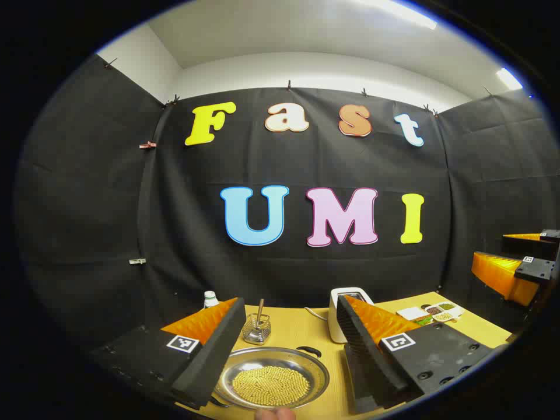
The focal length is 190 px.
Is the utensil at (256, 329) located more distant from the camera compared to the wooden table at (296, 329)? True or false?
False.

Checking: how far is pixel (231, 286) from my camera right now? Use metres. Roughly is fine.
~0.85 meters.

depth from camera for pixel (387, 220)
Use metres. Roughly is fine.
~0.84 meters.

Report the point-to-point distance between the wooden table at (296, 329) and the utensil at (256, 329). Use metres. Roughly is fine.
~0.18 meters.

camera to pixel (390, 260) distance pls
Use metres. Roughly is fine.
~0.83 meters.

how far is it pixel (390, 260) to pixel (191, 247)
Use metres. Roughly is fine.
~1.04 meters.

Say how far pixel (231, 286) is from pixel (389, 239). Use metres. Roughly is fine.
~0.85 meters.

